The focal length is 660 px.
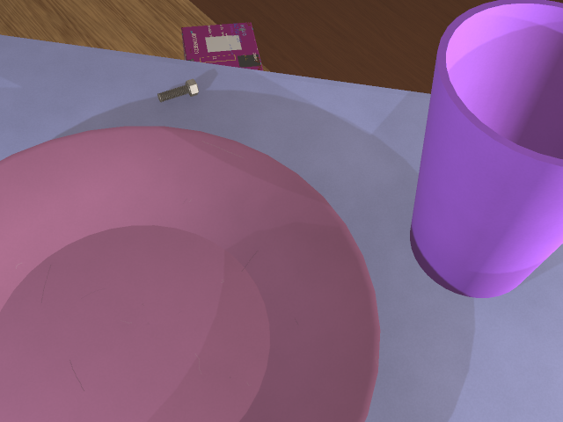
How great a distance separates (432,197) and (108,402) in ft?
0.48

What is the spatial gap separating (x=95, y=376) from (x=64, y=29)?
0.74 metres

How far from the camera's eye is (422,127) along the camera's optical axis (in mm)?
346

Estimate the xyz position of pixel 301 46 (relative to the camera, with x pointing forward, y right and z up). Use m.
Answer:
(2.243, 0.068, 0.565)

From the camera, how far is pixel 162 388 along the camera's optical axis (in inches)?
10.04

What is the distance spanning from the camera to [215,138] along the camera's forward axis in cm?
30.3

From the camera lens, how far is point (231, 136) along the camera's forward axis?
33.6 centimetres

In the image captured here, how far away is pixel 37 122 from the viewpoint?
33.6 cm

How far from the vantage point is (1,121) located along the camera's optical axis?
335 mm

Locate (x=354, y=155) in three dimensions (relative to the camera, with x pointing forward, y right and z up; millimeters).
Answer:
(333, 37, 29)

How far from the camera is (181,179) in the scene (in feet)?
0.99

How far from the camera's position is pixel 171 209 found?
300 millimetres

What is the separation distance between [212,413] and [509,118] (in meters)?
0.17

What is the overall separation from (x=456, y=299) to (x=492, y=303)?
0.02 meters

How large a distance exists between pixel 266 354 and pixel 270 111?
0.14 meters

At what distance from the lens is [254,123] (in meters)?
0.34

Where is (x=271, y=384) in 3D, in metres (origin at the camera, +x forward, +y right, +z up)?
(0.256, -0.004, -0.068)
